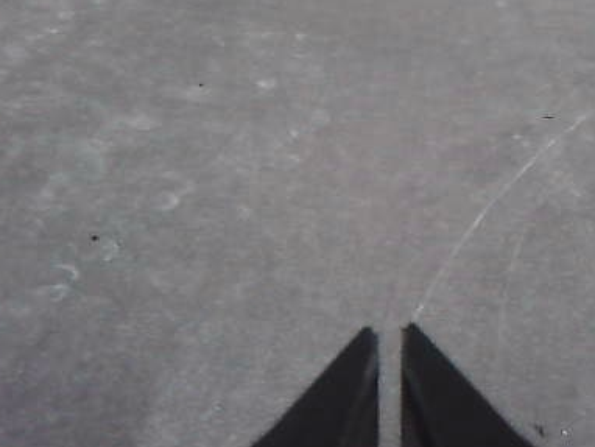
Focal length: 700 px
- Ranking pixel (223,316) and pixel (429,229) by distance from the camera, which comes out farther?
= pixel (429,229)
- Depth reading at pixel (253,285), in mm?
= 309
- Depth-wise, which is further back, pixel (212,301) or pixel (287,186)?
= pixel (287,186)
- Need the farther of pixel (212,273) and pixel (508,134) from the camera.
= pixel (508,134)
